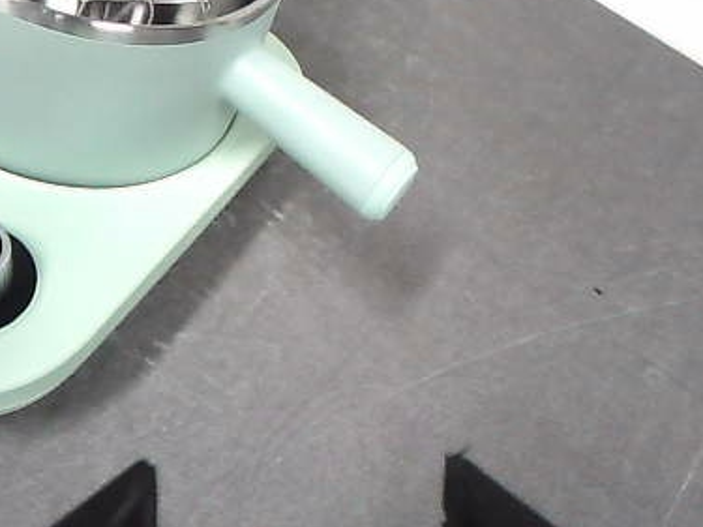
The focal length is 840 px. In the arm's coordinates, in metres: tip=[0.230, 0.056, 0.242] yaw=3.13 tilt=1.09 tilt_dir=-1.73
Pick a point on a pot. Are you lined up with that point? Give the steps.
Pot: pixel (64, 34)
Where the gripper would land if lowered vertically: below the image
Gap right in the image ~ -0.062 m
Gap up in the image ~ 0.189 m
Image right, in the arm's axes = (cos(yaw), sin(yaw)) = (cos(3.13), sin(3.13)) = (-1.000, 0.012)
Image up, in the arm's axes = (-sin(yaw), cos(yaw)) = (-0.012, -1.000)
Move = gap right * image right + gap up * image up = -0.062 * (-1.000, 0.012) + 0.189 * (-0.012, -1.000) = (0.060, -0.190) m
Target = tip + move = (0.230, 0.056) + (0.060, -0.190) = (0.290, -0.134) m
Distance to move = sqrt(0.060**2 + (-0.190)**2) = 0.199 m
Lined up (within 0.02 m)? 0.199 >= 0.02, so no
